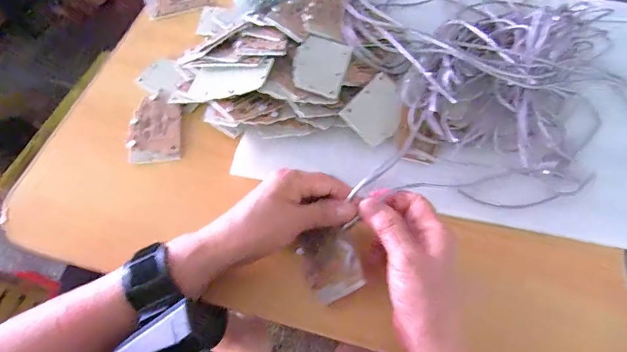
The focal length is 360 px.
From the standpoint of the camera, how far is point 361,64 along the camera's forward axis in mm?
413

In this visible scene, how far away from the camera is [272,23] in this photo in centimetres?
41.2

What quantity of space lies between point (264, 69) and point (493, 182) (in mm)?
264

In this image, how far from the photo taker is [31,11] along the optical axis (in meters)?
0.963

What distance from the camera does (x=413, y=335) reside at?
0.260 meters

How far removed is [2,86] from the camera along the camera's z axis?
3.320 ft

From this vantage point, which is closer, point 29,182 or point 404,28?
point 29,182

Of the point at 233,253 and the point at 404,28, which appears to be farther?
the point at 404,28

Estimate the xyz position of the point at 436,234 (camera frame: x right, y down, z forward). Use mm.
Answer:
(95, 45, 281)

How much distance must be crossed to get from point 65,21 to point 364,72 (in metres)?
1.081

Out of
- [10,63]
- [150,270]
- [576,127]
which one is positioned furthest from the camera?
[10,63]

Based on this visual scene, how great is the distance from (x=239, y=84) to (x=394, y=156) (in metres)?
0.175

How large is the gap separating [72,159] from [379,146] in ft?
1.064

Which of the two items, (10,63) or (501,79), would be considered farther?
(10,63)

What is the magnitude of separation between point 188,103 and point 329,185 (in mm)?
207

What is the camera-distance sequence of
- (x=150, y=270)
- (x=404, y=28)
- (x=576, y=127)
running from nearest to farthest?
(x=150, y=270)
(x=576, y=127)
(x=404, y=28)

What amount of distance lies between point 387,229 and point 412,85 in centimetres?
19.3

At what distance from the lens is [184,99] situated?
401 mm

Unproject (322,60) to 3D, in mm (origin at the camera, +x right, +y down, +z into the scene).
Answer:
(10, -126, 396)

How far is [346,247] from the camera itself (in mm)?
302

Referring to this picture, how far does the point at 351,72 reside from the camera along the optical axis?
15.94 inches

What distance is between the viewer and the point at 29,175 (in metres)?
0.368

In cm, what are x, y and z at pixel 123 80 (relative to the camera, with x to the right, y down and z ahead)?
(-22.5, -11.3, 43.2)
